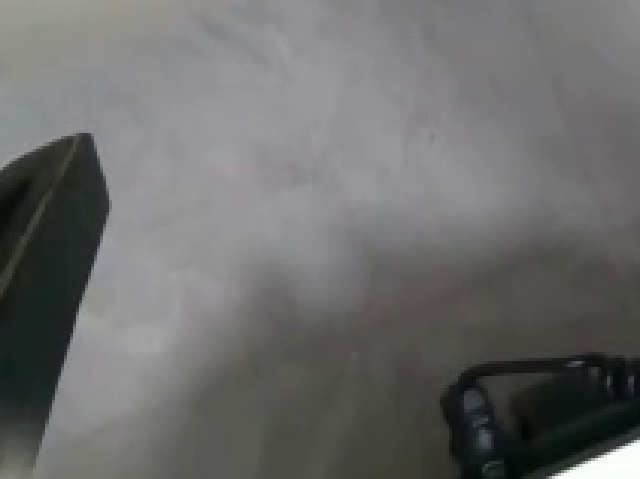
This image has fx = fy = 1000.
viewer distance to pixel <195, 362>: 70.3 cm
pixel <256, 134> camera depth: 70.7 cm
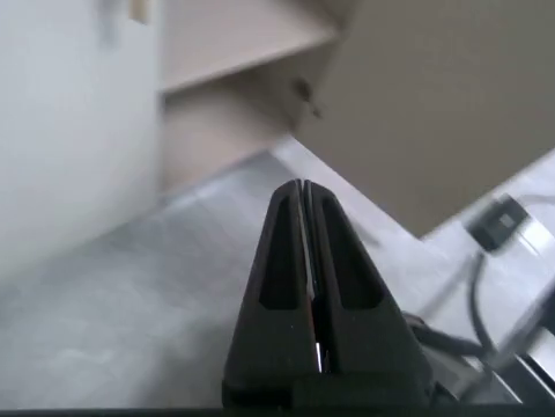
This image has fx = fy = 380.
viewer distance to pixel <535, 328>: 44.0 cm
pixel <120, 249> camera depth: 80.2 cm
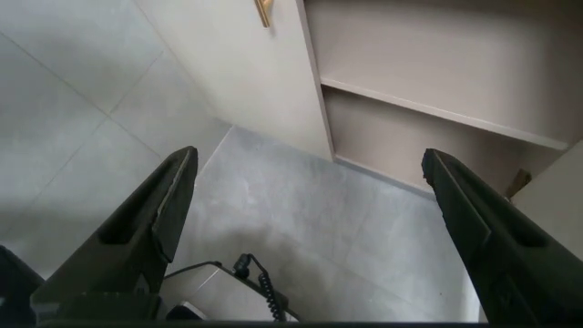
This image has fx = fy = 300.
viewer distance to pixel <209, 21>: 53.1 cm
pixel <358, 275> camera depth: 77.4 cm
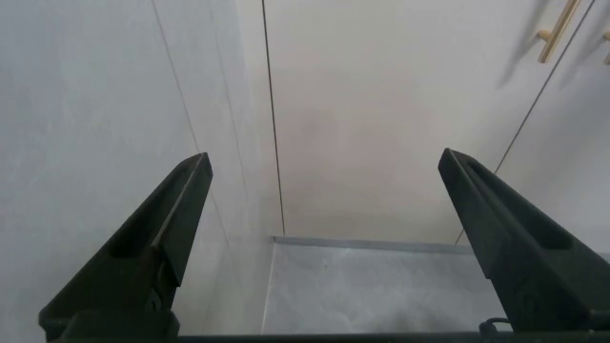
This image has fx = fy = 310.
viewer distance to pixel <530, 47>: 40.3 cm
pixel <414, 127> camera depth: 50.4 cm
